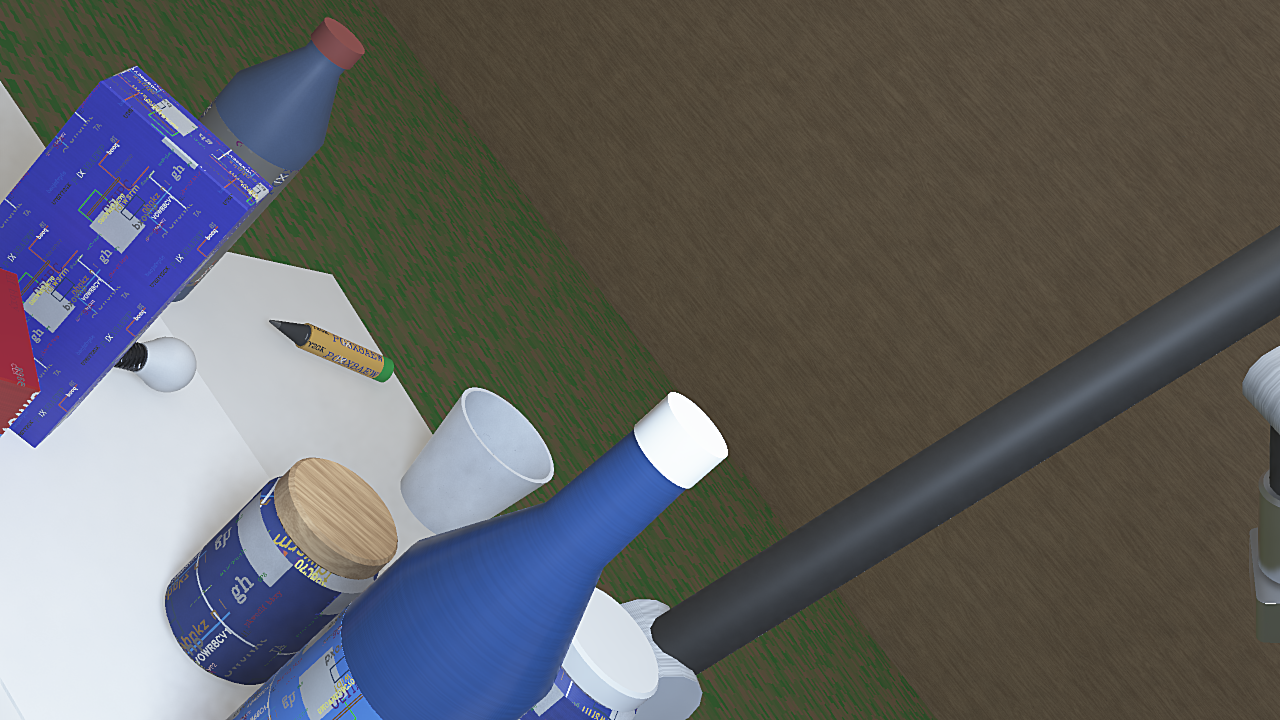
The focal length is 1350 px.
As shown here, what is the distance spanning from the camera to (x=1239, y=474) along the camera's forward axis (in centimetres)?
335.1

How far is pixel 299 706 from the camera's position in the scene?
1.643 ft

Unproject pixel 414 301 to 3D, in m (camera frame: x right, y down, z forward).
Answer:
(-0.501, -0.130, 2.998)

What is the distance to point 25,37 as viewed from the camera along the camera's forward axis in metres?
2.520

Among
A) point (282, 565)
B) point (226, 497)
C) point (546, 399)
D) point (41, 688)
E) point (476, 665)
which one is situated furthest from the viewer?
point (546, 399)

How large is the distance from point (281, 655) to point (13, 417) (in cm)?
17.2

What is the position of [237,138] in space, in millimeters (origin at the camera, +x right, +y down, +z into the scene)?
(-239, -131, 801)

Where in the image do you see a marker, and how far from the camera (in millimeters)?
(337,350), 952 millimeters

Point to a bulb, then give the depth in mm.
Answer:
(161, 363), 764 mm

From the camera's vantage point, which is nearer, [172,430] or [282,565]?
[282,565]

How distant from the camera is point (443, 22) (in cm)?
426.2

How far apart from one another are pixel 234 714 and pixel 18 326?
199 millimetres

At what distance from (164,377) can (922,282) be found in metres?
3.083

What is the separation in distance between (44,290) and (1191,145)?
3.258 meters

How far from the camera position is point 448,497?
0.891 m

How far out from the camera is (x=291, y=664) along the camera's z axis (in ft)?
1.706

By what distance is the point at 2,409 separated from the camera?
0.571 metres

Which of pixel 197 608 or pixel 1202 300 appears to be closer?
pixel 197 608

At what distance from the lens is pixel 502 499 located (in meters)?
0.893
